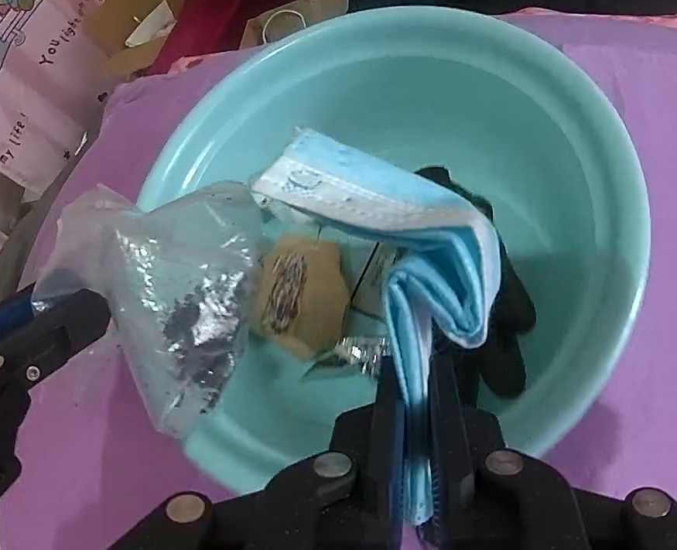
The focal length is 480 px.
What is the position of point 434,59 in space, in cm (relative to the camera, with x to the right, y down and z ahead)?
(5.3, -12.5, 25.3)

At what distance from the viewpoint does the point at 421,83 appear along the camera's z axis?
27.0 cm

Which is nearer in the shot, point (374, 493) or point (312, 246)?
point (374, 493)

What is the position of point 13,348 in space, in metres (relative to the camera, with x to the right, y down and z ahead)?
(-0.106, 0.025, 0.126)

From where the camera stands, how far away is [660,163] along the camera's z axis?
0.25 meters

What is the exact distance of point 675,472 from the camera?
0.621 feet

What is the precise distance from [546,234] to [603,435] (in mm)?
118

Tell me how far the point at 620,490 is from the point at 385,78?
0.28 meters

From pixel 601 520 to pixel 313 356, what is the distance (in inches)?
8.54

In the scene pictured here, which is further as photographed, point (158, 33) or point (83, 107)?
point (83, 107)

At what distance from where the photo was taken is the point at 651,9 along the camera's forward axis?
525mm

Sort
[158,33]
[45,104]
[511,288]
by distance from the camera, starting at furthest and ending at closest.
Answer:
[45,104] > [158,33] > [511,288]

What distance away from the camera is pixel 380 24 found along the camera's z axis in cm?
25.3

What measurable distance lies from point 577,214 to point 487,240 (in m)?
0.14

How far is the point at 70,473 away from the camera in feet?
1.09

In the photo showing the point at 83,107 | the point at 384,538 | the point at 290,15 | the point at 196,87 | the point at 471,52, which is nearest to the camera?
the point at 384,538

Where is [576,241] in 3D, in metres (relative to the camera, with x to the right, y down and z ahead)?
(0.114, -0.015, 0.209)

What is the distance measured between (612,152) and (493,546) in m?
0.18

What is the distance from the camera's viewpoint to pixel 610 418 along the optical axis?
215 mm

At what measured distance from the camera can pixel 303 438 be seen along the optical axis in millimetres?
235

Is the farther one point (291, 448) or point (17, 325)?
point (291, 448)

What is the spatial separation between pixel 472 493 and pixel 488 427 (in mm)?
22

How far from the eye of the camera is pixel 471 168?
28.6 centimetres
